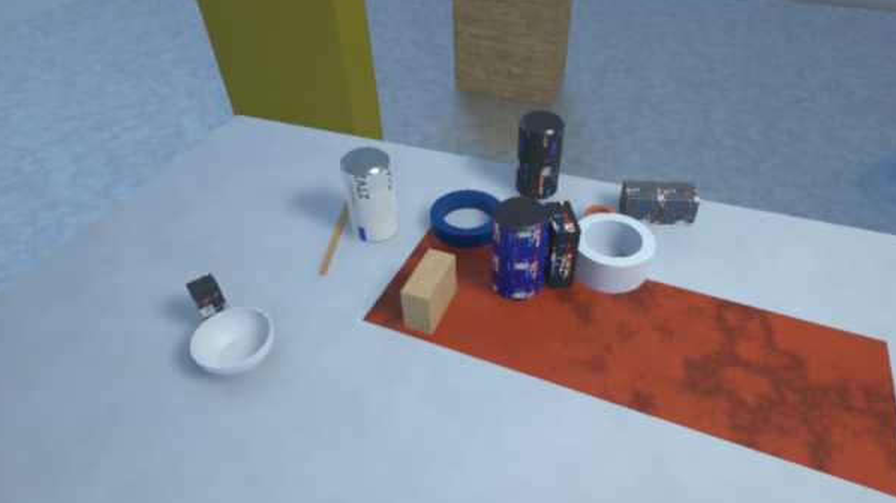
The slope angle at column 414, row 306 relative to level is 90°.
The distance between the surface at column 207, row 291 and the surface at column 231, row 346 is 7.3 centimeters.
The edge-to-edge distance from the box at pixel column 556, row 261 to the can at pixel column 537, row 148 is 12.9 centimeters.
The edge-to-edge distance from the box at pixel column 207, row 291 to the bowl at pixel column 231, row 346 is 0.7 centimeters.
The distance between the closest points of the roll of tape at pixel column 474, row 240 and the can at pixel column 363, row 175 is 4.8 centimeters.
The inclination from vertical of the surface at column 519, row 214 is 90°.
